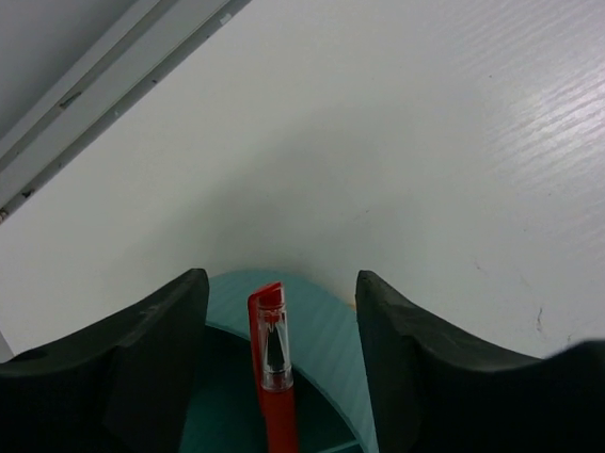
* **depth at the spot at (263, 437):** 164 mm
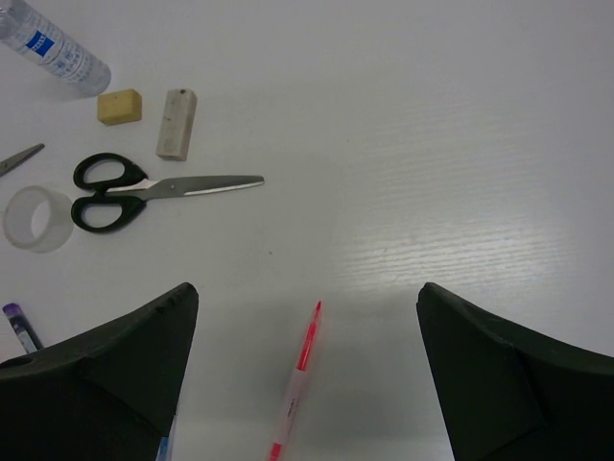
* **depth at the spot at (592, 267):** 221 mm
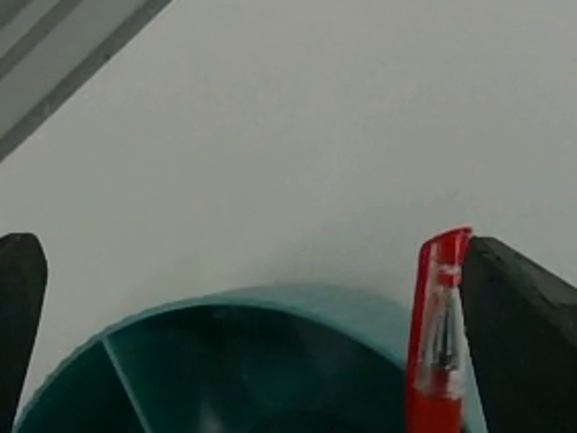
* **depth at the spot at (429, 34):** 279 mm
